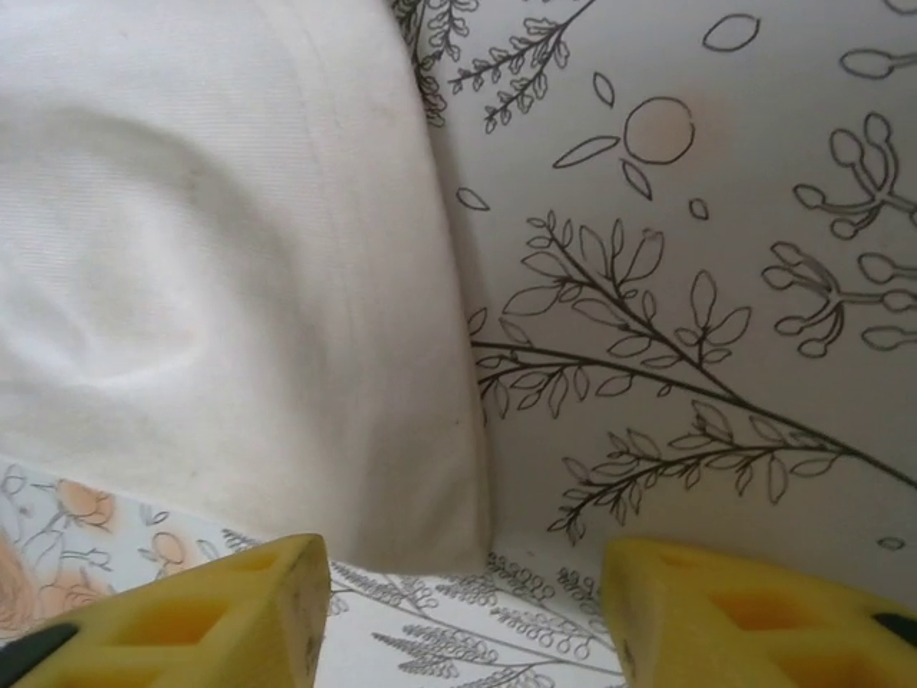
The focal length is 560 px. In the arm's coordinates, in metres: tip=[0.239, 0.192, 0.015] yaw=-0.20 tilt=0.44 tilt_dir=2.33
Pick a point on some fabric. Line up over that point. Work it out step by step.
Fabric: pixel (234, 344)
Going straight down, the gripper lands at: (478, 543)
Offset right in the picture ≈ -0.048 m
Offset up in the picture ≈ 0.033 m
Picture right, in the arm's axes = (cos(yaw), sin(yaw)) = (cos(-0.20), sin(-0.20)) = (0.980, -0.199)
Picture up, in the arm's axes = (-sin(yaw), cos(yaw)) = (0.199, 0.980)
Move = offset right × picture right + offset up × picture up = -0.048 × (0.980, -0.199) + 0.033 × (0.199, 0.980) = (-0.040, 0.042) m
Target = tip + move = (0.239, 0.192) + (-0.040, 0.042) = (0.199, 0.234) m
Length of the move = √((-0.040)² + 0.042²) = 0.058 m
Lined up before moving (within 0.02 m)? 0.058 ≥ 0.02, so no
